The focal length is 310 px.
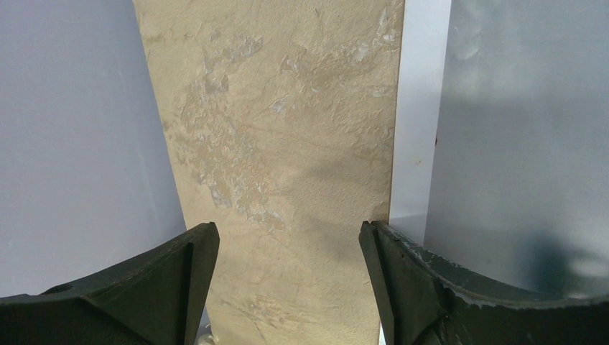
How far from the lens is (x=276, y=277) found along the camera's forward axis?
0.211 meters

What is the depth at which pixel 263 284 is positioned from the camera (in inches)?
8.74

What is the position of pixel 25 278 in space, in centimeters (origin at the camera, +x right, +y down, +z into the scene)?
(-20.3, 7.4, 21.9)

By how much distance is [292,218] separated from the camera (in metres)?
0.184

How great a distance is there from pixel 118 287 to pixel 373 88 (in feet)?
0.372

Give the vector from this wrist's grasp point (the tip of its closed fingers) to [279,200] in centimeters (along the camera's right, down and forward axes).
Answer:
(-1.0, -1.0, 3.9)

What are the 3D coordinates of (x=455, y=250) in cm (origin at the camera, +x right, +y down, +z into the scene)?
(6.1, 3.1, 12.7)

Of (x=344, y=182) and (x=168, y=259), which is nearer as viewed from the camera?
(x=168, y=259)

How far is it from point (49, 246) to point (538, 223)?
0.302 meters

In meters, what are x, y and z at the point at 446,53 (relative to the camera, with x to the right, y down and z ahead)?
(0.048, -0.043, 0.108)

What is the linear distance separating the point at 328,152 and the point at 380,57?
0.051 metres

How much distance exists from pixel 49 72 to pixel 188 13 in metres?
0.119

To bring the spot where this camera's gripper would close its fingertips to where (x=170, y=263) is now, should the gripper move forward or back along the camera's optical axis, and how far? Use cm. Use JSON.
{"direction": "back", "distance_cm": 5.1}

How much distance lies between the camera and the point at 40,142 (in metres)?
0.219

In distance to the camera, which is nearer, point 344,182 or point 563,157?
point 563,157

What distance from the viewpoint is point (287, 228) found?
0.623 feet

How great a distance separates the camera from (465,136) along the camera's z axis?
112 millimetres

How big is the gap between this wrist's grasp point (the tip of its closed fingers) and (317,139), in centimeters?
4.6

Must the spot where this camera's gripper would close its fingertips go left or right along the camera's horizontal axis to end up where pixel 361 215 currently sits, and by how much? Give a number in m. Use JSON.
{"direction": "right", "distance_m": 0.034}

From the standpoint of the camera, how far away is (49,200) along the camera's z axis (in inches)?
8.90

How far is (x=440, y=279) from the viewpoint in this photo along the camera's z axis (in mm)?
78

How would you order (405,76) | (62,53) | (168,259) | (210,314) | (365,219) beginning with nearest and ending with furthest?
(168,259)
(405,76)
(365,219)
(62,53)
(210,314)

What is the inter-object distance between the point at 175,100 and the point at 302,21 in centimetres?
12.6

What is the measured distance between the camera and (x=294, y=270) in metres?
0.197

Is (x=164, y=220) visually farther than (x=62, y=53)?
Yes

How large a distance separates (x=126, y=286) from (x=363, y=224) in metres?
0.104

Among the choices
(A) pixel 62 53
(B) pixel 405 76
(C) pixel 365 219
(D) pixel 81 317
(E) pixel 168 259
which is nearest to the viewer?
(D) pixel 81 317
